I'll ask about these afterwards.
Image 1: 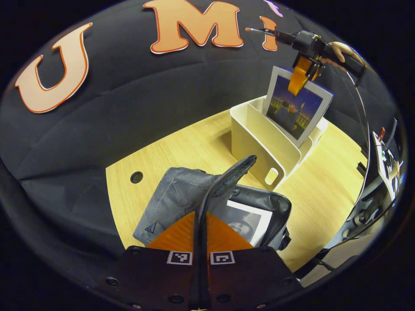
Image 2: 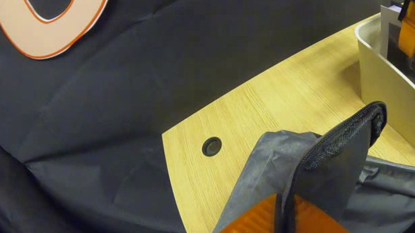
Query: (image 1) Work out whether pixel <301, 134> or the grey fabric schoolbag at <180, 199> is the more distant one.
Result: Between pixel <301, 134> and the grey fabric schoolbag at <180, 199>, the object deeper in the scene is the grey fabric schoolbag at <180, 199>.
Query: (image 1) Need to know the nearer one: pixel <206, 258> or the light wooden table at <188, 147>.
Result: Checking pixel <206, 258> against the light wooden table at <188, 147>, the one with less depth is pixel <206, 258>.
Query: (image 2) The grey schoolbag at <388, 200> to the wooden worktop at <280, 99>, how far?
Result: The distance of the grey schoolbag at <388, 200> from the wooden worktop at <280, 99> is about 36.7 cm.
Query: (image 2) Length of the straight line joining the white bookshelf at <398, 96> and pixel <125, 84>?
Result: The actual distance between the white bookshelf at <398, 96> and pixel <125, 84> is close to 57.2 cm.
